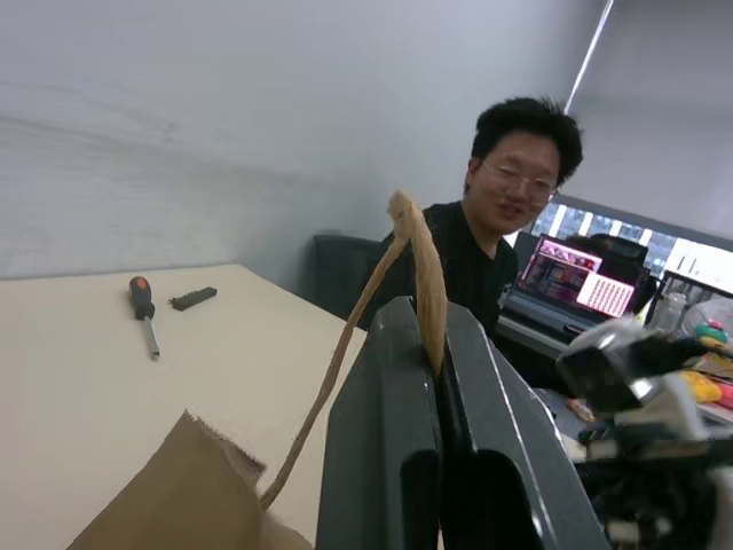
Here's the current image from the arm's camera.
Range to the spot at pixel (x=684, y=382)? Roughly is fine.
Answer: 23 centimetres.
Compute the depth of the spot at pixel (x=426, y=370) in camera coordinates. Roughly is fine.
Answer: 7 centimetres.
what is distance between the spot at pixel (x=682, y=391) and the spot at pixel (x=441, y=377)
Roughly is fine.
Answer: 22 centimetres.
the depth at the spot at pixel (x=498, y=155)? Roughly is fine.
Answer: 89 centimetres.
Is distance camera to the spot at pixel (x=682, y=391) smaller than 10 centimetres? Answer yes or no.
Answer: No.
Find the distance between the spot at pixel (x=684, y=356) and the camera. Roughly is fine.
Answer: 22 centimetres.
